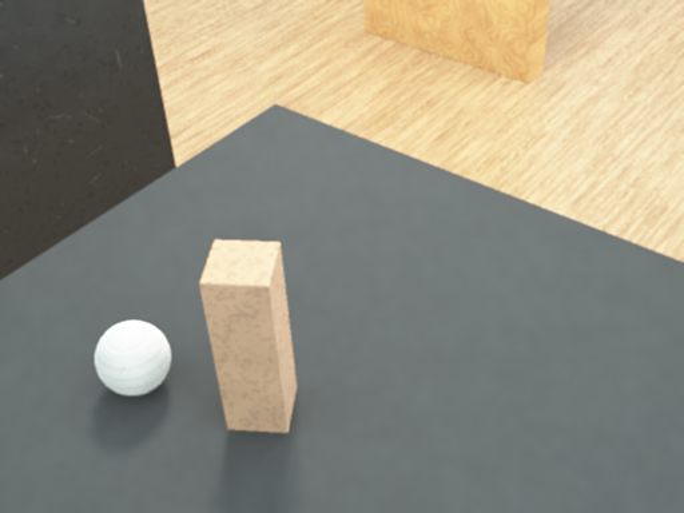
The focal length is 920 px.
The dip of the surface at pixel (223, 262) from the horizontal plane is 0°.
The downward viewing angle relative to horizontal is 40°.
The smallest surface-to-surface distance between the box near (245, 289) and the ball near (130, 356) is 5 cm.
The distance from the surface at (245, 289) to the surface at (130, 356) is 14 cm.
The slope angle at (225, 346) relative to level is 90°.
